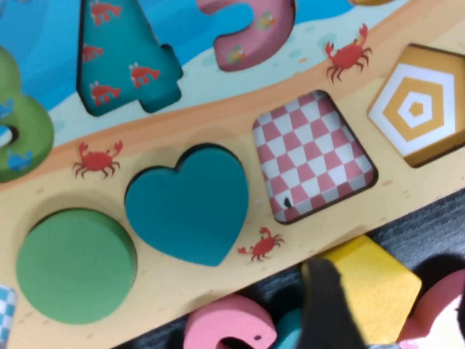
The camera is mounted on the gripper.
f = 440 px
width of the teal heart near column 190, row 204?
about 0.034 m
width of the green disc near column 76, row 265?
about 0.033 m
Find the distance between the green disc near column 76, row 265 and the camera.
about 0.130 m
How far is the teal heart near column 190, row 204 from where the picture was taken?
about 0.128 m
